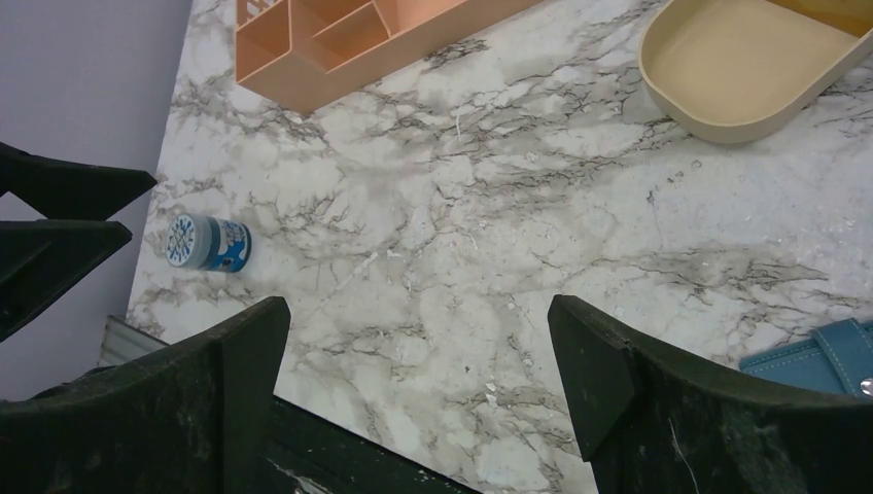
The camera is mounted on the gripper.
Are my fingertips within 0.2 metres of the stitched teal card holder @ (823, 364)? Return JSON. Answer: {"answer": false}
